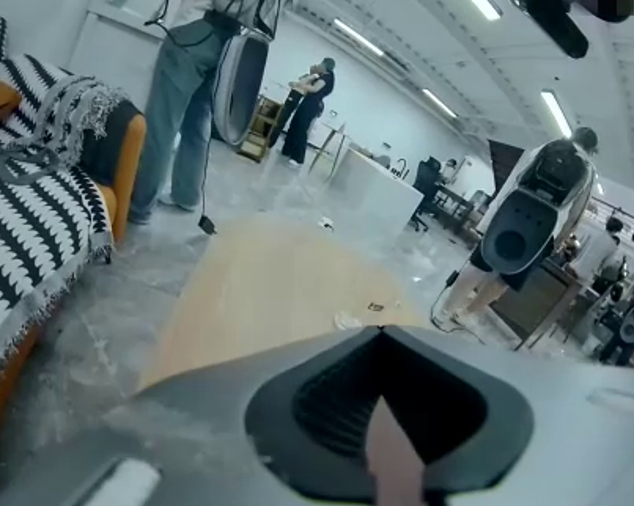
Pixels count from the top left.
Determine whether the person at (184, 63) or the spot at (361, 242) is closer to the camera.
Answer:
Going with the person at (184, 63).
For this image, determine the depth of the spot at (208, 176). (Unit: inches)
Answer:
64.7 inches or so.
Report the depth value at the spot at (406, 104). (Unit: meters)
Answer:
Looks like 3.727 meters.
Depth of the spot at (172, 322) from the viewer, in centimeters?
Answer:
Looks like 28.7 centimeters.
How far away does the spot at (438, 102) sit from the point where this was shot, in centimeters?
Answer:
It's 357.3 centimeters away.
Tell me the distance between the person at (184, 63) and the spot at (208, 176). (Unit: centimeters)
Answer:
My estimate is 104.9 centimeters.
